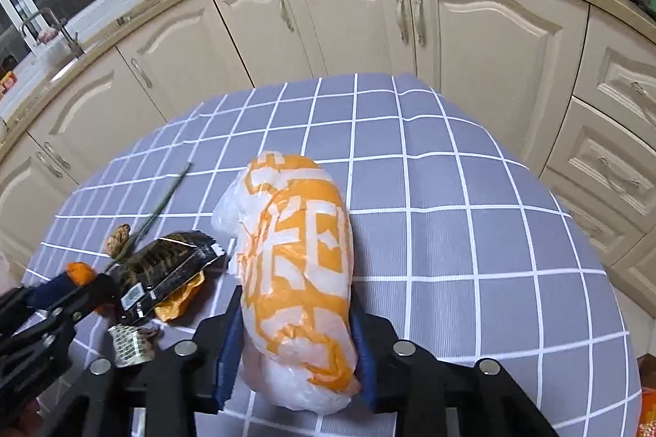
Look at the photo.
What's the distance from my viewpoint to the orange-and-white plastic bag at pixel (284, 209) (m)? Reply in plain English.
It's 0.113 m away.
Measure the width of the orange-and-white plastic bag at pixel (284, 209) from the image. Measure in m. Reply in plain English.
roughly 0.039 m
